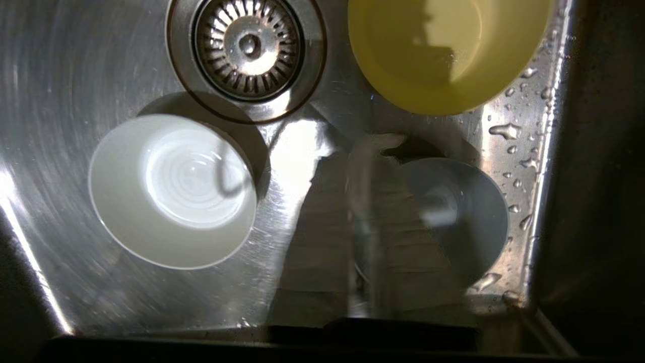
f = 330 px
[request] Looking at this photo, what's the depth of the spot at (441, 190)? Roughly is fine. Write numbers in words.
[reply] twenty-nine centimetres
